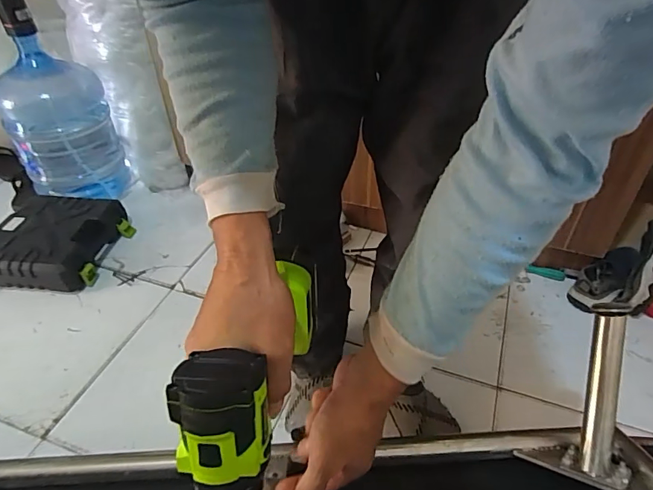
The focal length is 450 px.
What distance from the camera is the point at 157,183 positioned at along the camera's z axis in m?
1.407

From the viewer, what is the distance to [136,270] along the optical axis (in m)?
1.170

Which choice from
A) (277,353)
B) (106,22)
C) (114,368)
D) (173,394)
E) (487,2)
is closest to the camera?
(173,394)

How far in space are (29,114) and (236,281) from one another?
1.164 metres

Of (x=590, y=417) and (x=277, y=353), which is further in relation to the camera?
(x=590, y=417)

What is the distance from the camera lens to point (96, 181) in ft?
4.498

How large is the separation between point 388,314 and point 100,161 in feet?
4.116

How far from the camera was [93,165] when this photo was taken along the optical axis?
134.7 centimetres

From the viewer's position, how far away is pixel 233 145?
0.358 m

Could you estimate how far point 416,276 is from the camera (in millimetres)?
349

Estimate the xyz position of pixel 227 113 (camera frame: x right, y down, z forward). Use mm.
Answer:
(-78, -104, 359)

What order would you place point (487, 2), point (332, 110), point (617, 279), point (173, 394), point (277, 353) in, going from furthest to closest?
point (617, 279), point (332, 110), point (487, 2), point (277, 353), point (173, 394)

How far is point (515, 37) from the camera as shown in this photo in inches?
10.74

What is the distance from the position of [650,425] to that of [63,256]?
1.343 metres

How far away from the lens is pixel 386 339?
1.191 ft

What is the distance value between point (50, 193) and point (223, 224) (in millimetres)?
1192

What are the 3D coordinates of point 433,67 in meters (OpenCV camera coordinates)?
(0.122, -0.202, 0.505)

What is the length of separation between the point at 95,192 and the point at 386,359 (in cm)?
126.9

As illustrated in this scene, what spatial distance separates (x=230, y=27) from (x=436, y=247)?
24.3 centimetres

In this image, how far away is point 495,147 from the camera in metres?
0.308

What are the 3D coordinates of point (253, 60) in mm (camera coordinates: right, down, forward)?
(-60, -155, 380)

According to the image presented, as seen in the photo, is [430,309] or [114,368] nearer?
[430,309]

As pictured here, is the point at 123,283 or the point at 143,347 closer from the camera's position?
the point at 143,347
